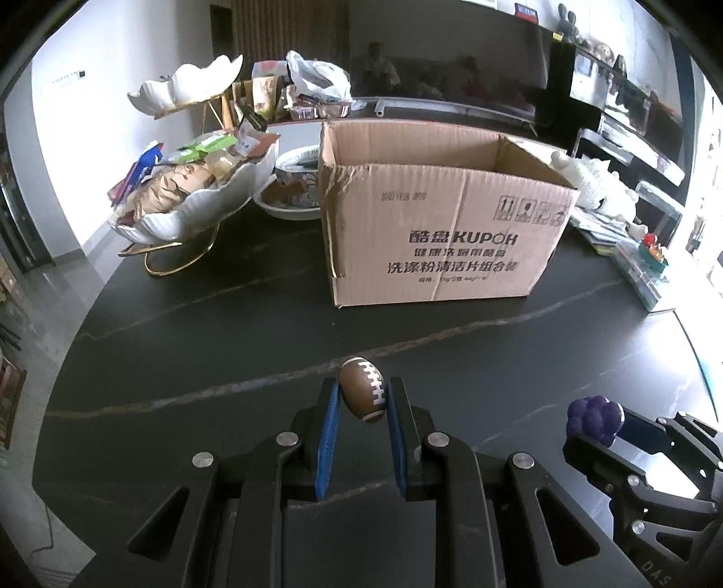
1. Give me the range from the camera to the cardboard box located at (448, 226).
~212 millimetres
2. Check whether the distance from the camera to point (326, 201) exceeds 240 millimetres. (yes/no)
No
3. How far back from the lens is the dark marble-look table located at (190, 344)?
~260 millimetres
4. I'd like the distance from the camera to the white tiered dish located at (199, 199).
~245 millimetres
5. What distance is there between the cardboard box located at (448, 226) and the white tiered dish located at (199, 199)?
~253 millimetres
6. What is the distance between the camera and point (485, 326)?
~273 millimetres
7. Find the distance between point (457, 382) and the camera.
~234 millimetres
8. Check whether the distance from the camera to point (291, 117) is below 2400 millimetres. (yes/no)
Yes
